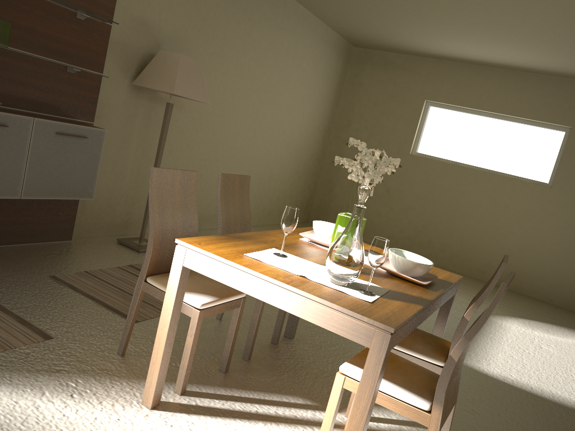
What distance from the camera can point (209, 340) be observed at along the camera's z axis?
121 inches

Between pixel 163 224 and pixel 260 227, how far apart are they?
451 cm

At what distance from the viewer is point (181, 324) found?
322 centimetres

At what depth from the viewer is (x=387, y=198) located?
7.89 meters

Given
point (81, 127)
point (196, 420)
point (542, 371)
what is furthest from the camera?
point (542, 371)

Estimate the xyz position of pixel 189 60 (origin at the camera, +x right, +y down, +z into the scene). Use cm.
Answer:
(-86, -135, 435)

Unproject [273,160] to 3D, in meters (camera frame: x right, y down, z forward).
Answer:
(-0.20, -0.77, 6.94)

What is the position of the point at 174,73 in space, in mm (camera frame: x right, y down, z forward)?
(-958, -1201, 4217)

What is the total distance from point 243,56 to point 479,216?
13.3 feet

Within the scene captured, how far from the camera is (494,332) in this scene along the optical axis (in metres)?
4.82

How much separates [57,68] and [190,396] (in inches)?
107

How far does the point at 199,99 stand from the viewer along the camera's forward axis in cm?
444

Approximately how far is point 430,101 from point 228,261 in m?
6.42

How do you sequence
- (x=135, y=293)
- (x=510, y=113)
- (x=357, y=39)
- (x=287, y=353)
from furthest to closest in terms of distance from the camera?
1. (x=357, y=39)
2. (x=510, y=113)
3. (x=287, y=353)
4. (x=135, y=293)

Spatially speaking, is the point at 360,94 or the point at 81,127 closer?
the point at 81,127

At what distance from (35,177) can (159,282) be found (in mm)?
1606

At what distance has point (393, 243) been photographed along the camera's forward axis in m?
7.86

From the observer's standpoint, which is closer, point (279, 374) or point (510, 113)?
point (279, 374)

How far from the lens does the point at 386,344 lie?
5.62ft

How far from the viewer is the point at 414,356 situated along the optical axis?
245 centimetres

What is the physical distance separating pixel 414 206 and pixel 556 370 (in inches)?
150

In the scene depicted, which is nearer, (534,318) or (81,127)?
(81,127)

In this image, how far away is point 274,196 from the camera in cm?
727
